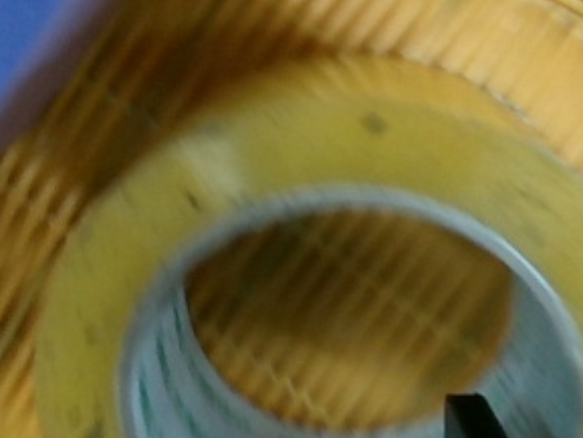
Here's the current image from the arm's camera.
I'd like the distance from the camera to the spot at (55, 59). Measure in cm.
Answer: Approximately 13.0 cm.
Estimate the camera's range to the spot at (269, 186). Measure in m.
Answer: Approximately 0.121 m.
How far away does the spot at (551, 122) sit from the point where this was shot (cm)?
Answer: Approximately 16.3 cm.
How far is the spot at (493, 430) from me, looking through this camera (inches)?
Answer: Approximately 5.5 in.
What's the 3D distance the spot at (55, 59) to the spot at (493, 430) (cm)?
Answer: Approximately 9.9 cm.
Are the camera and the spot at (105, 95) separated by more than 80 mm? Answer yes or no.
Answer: Yes.
